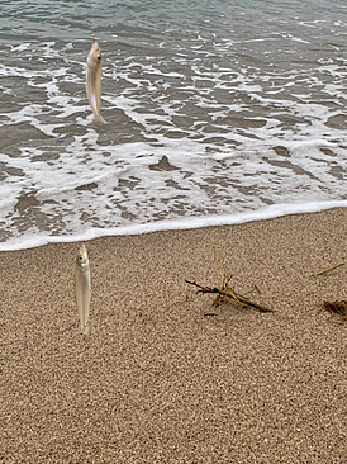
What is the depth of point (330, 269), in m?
3.57
